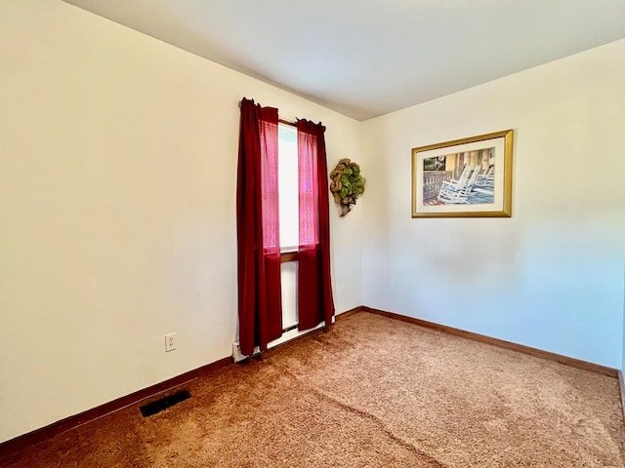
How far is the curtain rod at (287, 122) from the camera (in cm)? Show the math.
Opposite edges: (278, 120), (296, 125)
True size: about 17.9 cm
Size in the image = sqrt((296 - 278)^2 + (125 - 120)^2) = 19 px
Focal length: about 280 px
Distance from the camera = focal length * true size / size in the image = 280 * 17.9 / 19 = 263.8 cm
